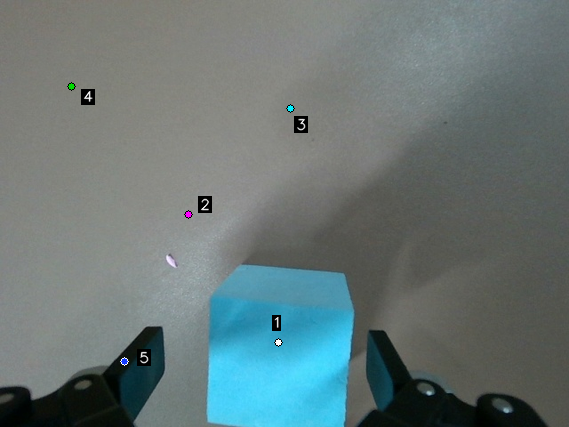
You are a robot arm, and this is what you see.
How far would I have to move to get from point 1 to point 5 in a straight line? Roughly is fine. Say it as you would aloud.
Six centimetres.
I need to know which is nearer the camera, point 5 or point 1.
Point 5.
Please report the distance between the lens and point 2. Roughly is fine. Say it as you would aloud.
Twenty-one centimetres.
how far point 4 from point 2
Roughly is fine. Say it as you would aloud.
Ten centimetres.
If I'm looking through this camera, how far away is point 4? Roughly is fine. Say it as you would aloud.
Twenty centimetres.
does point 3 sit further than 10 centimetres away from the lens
Yes.
